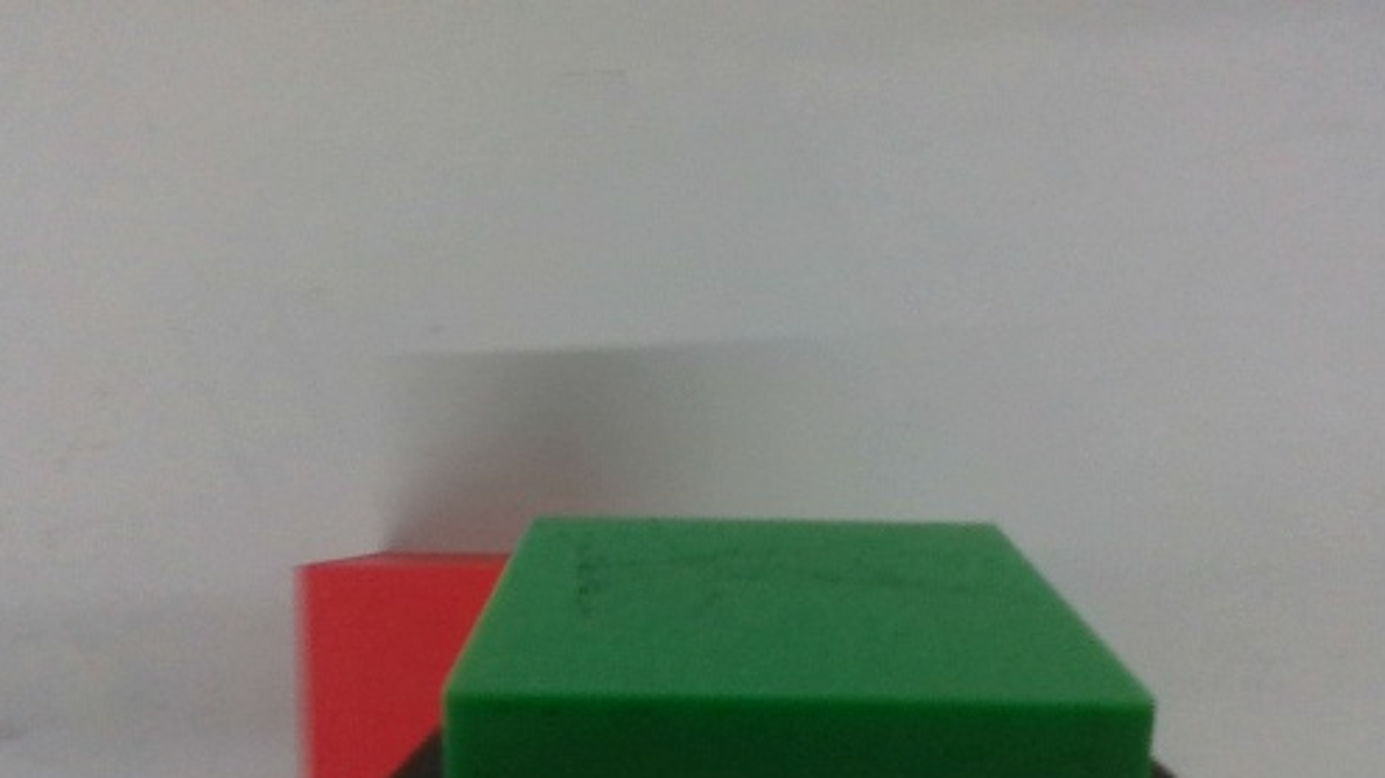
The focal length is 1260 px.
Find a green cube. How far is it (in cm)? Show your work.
Position in the image: (798, 723)
Edges: (446, 762), (1148, 762)
Size in pixels = 1148 - 446 = 702 px
Real size ≈ 5.3 cm
Distance = focal length * real size / size in pixels = 1260 * 5.3 / 702 = 9.5 cm
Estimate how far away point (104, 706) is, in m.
0.31
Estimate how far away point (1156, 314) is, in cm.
28.8
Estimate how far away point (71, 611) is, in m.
0.31
